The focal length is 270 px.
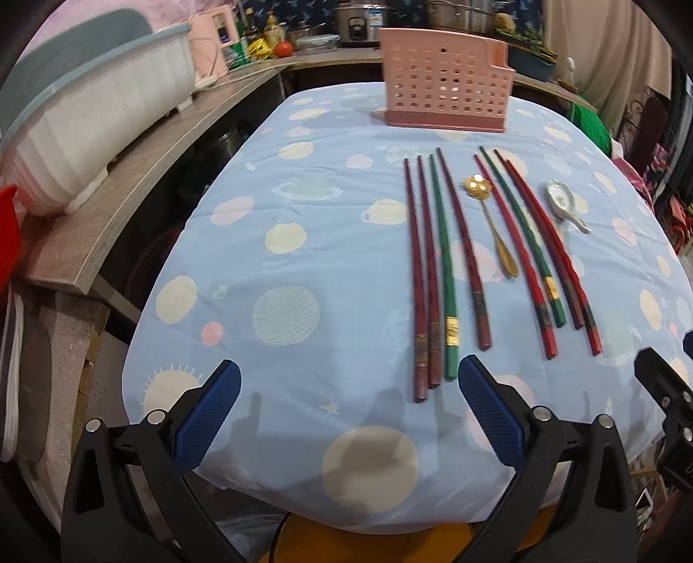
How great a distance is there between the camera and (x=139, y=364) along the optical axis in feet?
0.526

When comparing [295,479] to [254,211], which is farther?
[254,211]

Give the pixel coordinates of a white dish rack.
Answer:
[87, 130]

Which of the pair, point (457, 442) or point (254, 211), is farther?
point (254, 211)

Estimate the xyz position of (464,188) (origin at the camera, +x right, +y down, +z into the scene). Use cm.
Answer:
(11.4, -9.0, 23.1)

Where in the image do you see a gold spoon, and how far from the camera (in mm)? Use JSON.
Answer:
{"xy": [494, 225], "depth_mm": 201}

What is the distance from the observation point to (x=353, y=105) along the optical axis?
1.264 ft

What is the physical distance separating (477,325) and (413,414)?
6.9cm

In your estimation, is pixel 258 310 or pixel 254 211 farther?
pixel 254 211

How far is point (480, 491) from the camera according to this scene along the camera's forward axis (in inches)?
3.88

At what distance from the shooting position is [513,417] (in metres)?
0.064

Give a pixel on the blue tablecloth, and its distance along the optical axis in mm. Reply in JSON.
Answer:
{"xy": [303, 269], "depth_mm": 195}

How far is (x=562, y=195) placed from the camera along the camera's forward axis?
212 mm

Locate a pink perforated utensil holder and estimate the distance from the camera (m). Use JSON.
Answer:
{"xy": [446, 100], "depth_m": 0.277}

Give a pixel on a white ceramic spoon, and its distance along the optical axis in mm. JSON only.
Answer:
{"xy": [563, 204], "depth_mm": 206}

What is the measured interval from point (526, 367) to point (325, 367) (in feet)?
0.419

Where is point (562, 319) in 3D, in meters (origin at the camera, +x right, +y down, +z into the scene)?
(0.152, 0.027, 0.142)

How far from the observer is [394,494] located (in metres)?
0.107

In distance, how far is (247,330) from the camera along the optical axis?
171mm

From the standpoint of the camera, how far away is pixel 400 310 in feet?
0.553

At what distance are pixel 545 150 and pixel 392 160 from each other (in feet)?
0.794

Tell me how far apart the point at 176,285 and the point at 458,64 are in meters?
0.401

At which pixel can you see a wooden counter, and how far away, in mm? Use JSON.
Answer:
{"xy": [143, 182], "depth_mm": 201}
